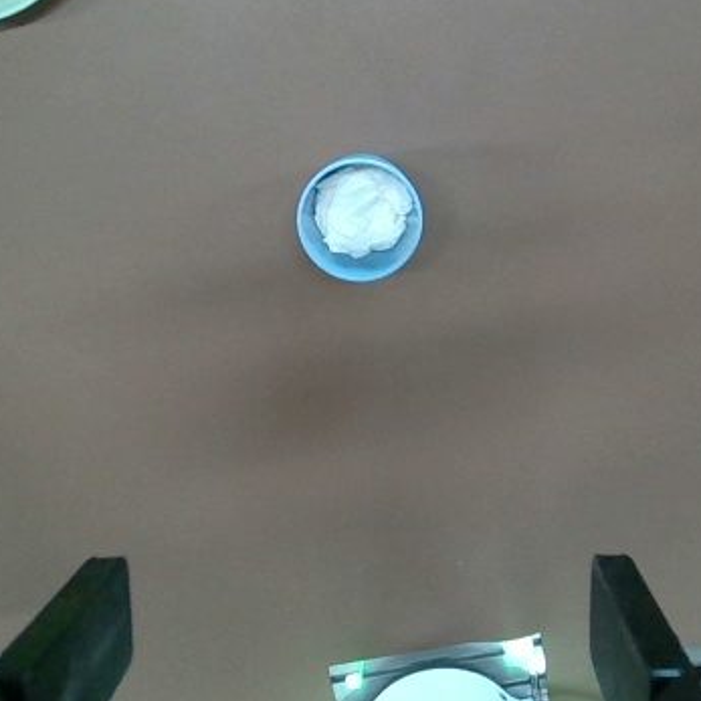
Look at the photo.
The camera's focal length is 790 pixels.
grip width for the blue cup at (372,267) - 8.6 cm
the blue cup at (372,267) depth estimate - 52.5 cm
